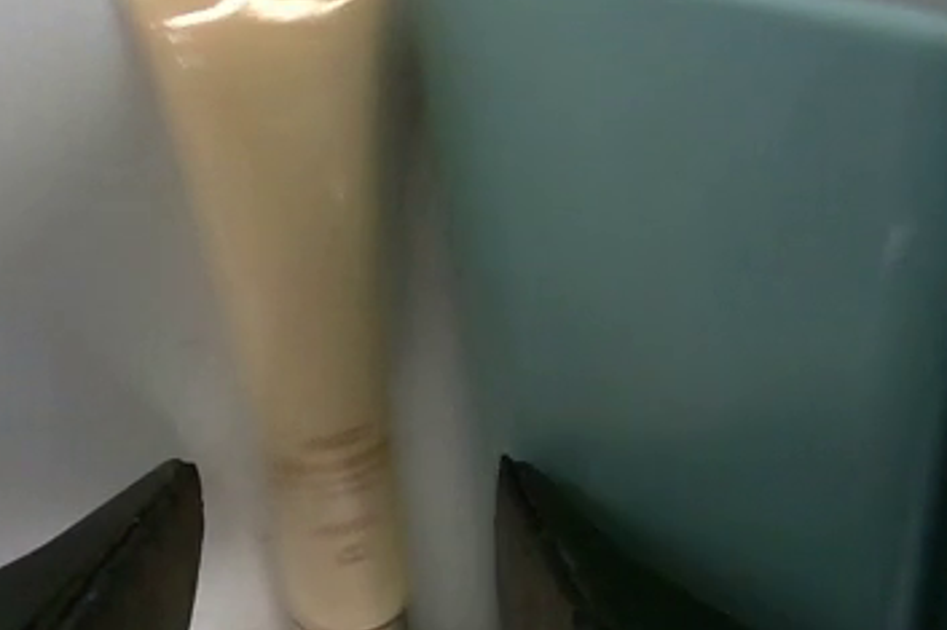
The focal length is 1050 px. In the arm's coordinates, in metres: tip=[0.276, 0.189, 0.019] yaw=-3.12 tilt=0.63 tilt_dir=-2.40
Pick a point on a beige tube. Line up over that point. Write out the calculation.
Beige tube: at (258, 17)
Going straight down, the gripper lands at: (343, 486)
Offset right in the image ≈ -0.009 m
Offset up in the image ≈ 0.064 m
Image right, in the arm's axes = (cos(yaw), sin(yaw)) = (cos(-3.12), sin(-3.12)) = (-1.000, -0.022)
Image up, in the arm's axes = (-sin(yaw), cos(yaw)) = (0.022, -1.000)
Move = offset right * image right + offset up * image up = -0.009 * (-1.000, -0.022) + 0.064 * (0.022, -1.000) = (0.010, -0.064) m
Target = tip + move = (0.276, 0.189) + (0.010, -0.064) = (0.286, 0.125) m
Length of the move = sqrt(0.010^2 + (-0.064)^2) = 0.065 m
Lined up before the move (within 0.02 m)? 0.065 >= 0.02, so no
